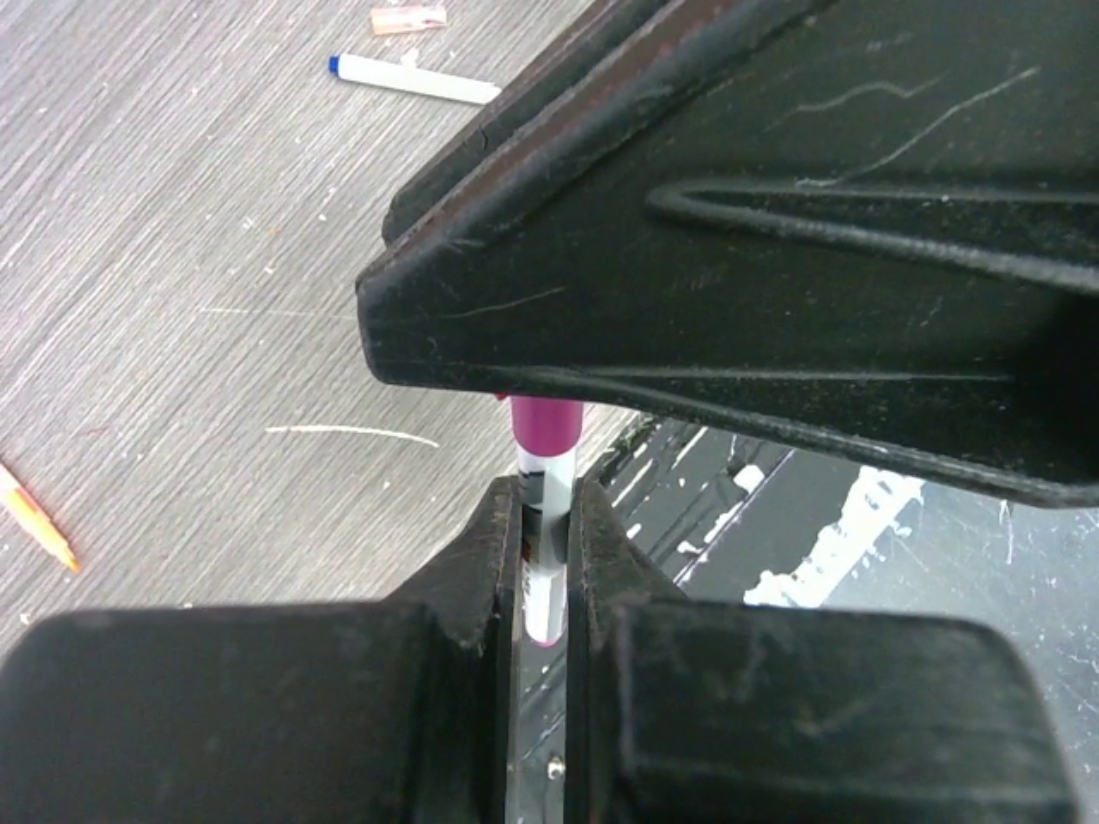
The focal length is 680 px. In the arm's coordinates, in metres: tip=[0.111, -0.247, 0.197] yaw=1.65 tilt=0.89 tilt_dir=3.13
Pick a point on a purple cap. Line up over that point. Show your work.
Purple cap: at (546, 424)
Going straight down, the gripper lands at: (539, 491)
Offset right in the picture ≈ -0.005 m
Offset up in the picture ≈ 0.014 m
Picture right, in the arm's axes = (cos(yaw), sin(yaw)) = (cos(1.65), sin(1.65)) = (-0.079, 0.997)
Picture up, in the arm's axes = (-sin(yaw), cos(yaw)) = (-0.997, -0.079)
Move = offset right × picture right + offset up × picture up = -0.005 × (-0.079, 0.997) + 0.014 × (-0.997, -0.079) = (-0.014, -0.006) m
Goal = tip + move = (0.111, -0.247) + (-0.014, -0.006) = (0.097, -0.253) m
Length of the move = √((-0.014)² + (-0.006)²) = 0.015 m
Lined up to begin with (within 0.02 m)? 0.015 < 0.02, so yes
